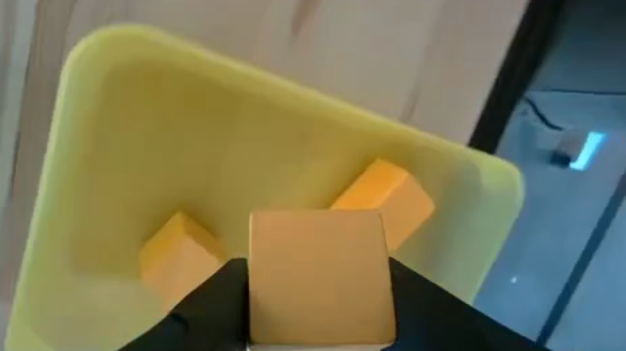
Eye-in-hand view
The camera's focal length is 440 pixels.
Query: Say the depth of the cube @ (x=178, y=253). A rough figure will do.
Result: 7 inches.
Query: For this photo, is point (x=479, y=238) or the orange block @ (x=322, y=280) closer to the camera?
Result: The orange block @ (x=322, y=280).
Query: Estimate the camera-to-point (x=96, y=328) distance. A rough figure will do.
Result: 8 inches.
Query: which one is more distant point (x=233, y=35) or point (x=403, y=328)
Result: Point (x=233, y=35).
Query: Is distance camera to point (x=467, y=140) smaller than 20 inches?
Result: Yes.
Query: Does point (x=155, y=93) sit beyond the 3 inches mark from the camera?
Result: Yes.
